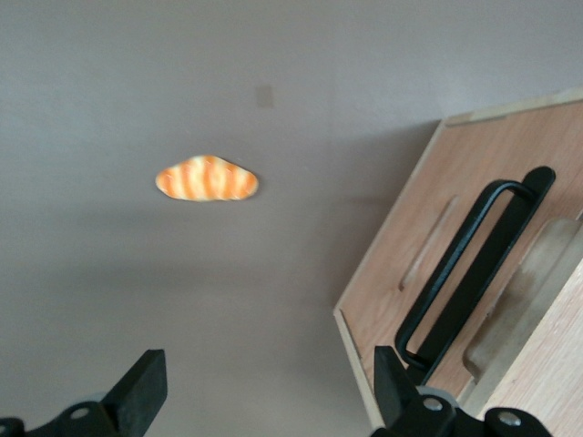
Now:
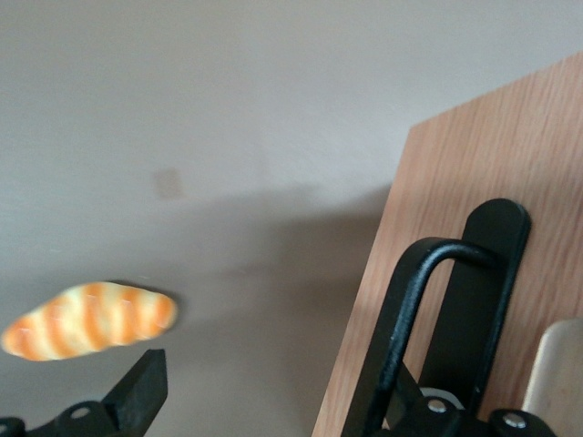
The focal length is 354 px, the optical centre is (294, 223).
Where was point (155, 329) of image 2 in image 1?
[243, 193]
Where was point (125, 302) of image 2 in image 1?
[228, 171]
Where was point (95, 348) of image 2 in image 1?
[207, 197]
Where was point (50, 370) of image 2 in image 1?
[177, 207]
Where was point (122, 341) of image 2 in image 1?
[223, 197]
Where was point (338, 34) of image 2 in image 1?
out of view
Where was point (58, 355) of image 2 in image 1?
[186, 196]
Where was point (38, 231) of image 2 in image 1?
[180, 117]
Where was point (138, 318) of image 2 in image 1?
[235, 183]
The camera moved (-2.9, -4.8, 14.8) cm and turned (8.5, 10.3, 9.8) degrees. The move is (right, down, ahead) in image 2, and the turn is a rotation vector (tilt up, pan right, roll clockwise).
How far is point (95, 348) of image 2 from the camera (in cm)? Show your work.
In image 1: (207, 197)
Lens distortion: small
Without the rotation = (207, 197) rotated by (-8.5, -10.3, -9.8) degrees = (137, 271)
Disparity in y = 271 - 348 = -77 px
Pixels from centre = 271 - 223 = 48 px
Depth = (focal length * move down - pixels from centre * move ahead) / disparity = (354 * (-4.8) - 48 * 14.8) / (-77) = (-1699.2 - 710.4) / (-77) = -2409.6 / (-77) = 31.3 cm
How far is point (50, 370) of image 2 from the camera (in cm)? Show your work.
In image 1: (177, 207)
Lens distortion: small
Without the rotation = (177, 207) rotated by (-8.5, -10.3, -9.8) degrees = (103, 288)
Disparity in y = 288 - 370 = -82 px
Pixels from centre = 288 - 223 = 65 px
Depth = (focal length * move down - pixels from centre * move ahead) / disparity = (354 * (-4.8) - 65 * 14.8) / (-82) = (-1699.2 - 962) / (-82) = -2661.2 / (-82) = 32.5 cm
